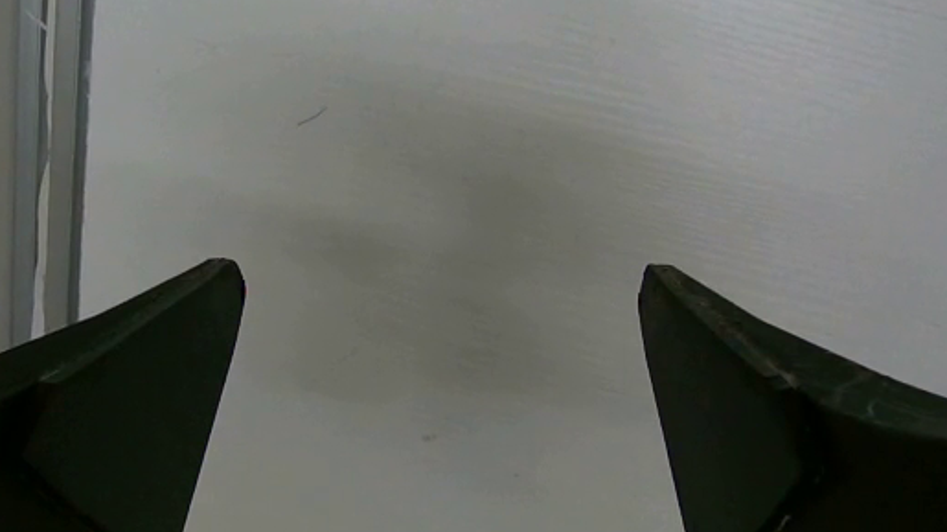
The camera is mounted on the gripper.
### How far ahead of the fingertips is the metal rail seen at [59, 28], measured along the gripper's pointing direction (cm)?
Still 13.5 cm.

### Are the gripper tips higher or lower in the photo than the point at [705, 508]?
In the photo, the gripper tips appear higher than the point at [705, 508].

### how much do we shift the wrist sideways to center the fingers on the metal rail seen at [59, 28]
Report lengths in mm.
146 mm to the left, roughly.

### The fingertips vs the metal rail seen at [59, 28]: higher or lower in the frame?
The fingertips are lower in the frame.

